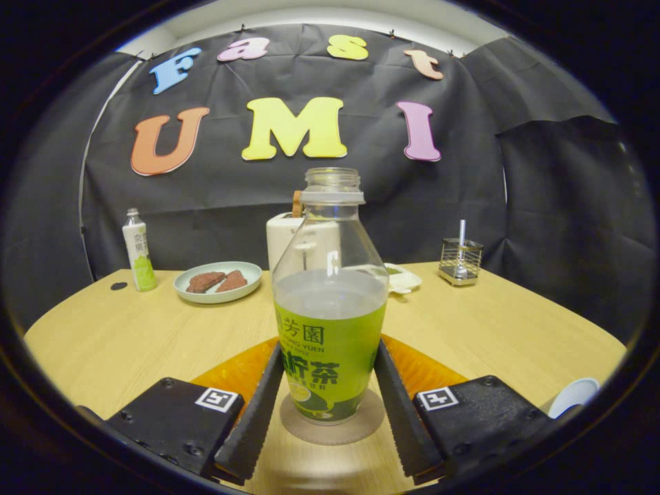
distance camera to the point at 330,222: 102 millimetres
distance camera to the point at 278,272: 106 millimetres
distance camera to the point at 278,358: 112 millimetres
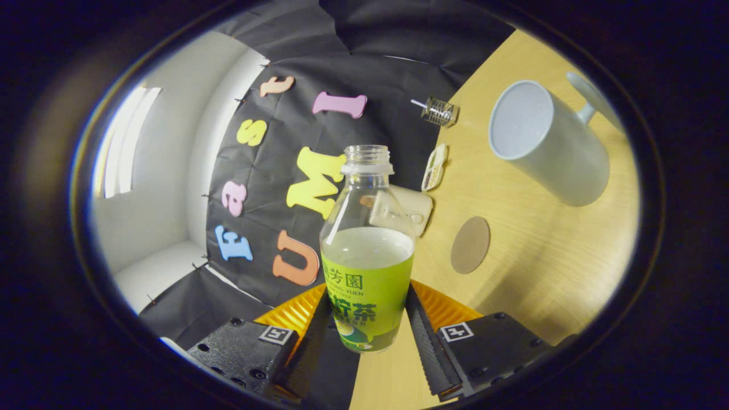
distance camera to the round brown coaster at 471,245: 272 millimetres
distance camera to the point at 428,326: 74 millimetres
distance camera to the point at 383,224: 99 millimetres
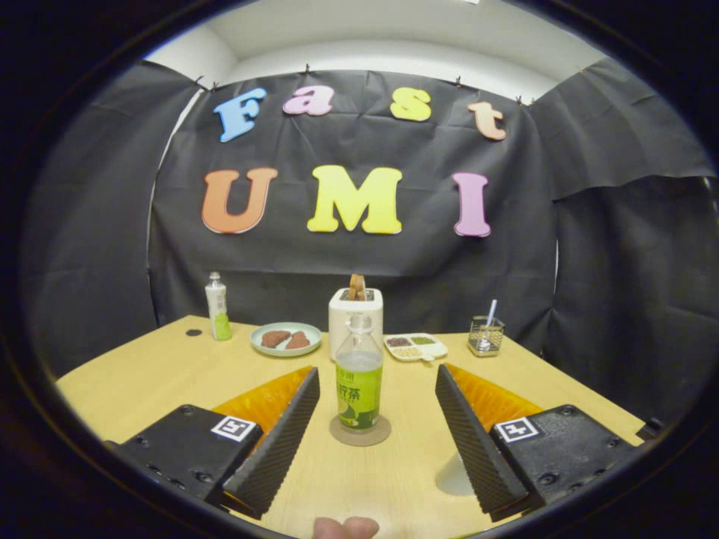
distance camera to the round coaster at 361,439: 260 millimetres
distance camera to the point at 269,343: 577 millimetres
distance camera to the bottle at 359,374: 259 millimetres
